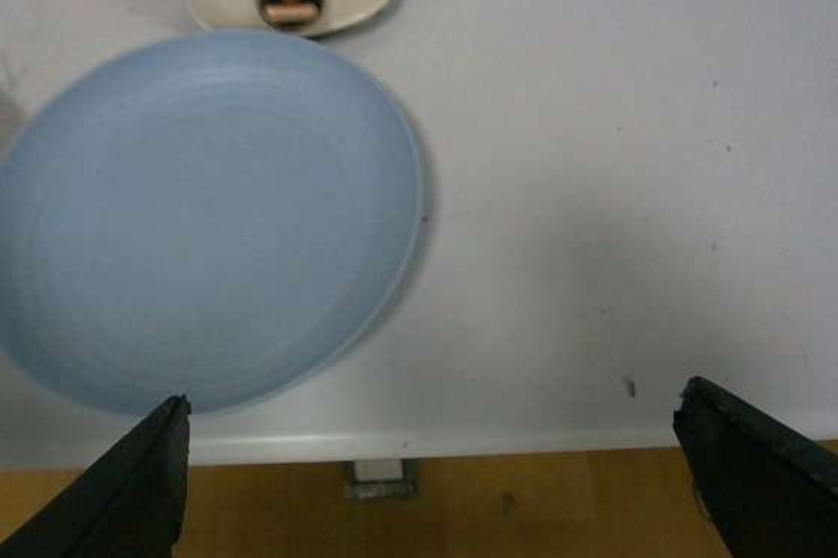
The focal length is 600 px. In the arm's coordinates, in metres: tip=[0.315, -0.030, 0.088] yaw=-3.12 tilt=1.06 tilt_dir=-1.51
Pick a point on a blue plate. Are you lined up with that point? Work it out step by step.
Blue plate: at (196, 214)
Going straight down, the gripper lands at: (405, 526)
Gap right in the picture: about -0.109 m
Gap up in the picture: about 0.157 m
Picture right, in the arm's axes = (cos(yaw), sin(yaw)) = (cos(-3.12), sin(-3.12)) = (-1.000, -0.022)
Picture up, in the arm's axes = (-sin(yaw), cos(yaw)) = (0.022, -1.000)
Move = gap right * picture right + gap up * picture up = -0.109 * (-1.000, -0.022) + 0.157 * (0.022, -1.000) = (0.112, -0.155) m
Goal = tip + move = (0.315, -0.030) + (0.112, -0.155) = (0.427, -0.185) m
Length of the move = sqrt(0.112^2 + (-0.155)^2) = 0.191 m
Lined up (within 0.02 m)? 0.191 >= 0.02, so no
